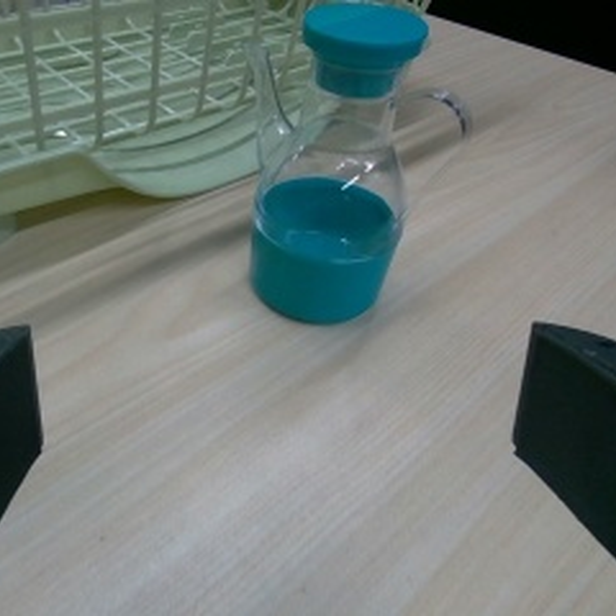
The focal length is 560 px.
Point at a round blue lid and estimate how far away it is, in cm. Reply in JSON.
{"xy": [363, 39], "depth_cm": 17.9}
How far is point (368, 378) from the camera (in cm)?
23.0
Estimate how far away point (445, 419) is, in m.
0.216
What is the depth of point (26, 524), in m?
0.179
